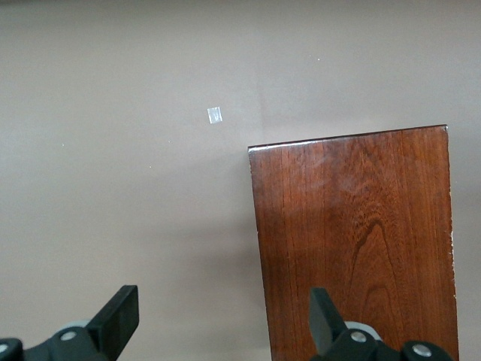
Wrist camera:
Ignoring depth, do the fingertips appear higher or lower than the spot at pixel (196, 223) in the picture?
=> lower
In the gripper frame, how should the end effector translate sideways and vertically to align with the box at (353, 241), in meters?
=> right: 0.155 m / down: 0.032 m
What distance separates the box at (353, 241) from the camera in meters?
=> 0.381 m
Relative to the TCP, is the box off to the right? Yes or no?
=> yes
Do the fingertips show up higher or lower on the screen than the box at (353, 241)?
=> lower
